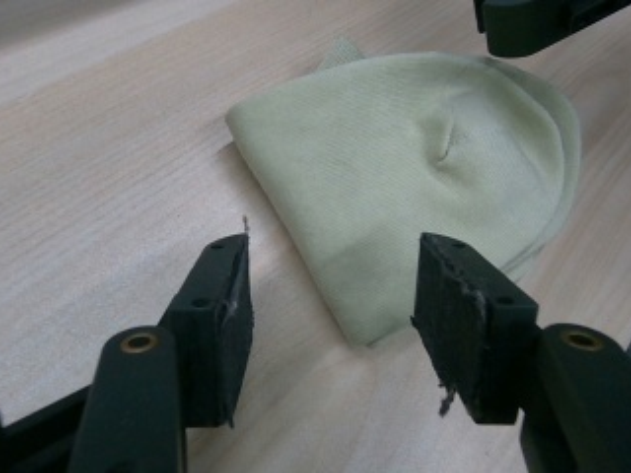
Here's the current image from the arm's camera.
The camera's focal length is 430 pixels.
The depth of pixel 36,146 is 12.1 cm.
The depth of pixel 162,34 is 14.9 cm.
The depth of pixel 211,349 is 7.0 cm.
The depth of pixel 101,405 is 5.3 cm.
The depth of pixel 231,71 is 15.2 cm.
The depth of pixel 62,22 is 14.0 cm.
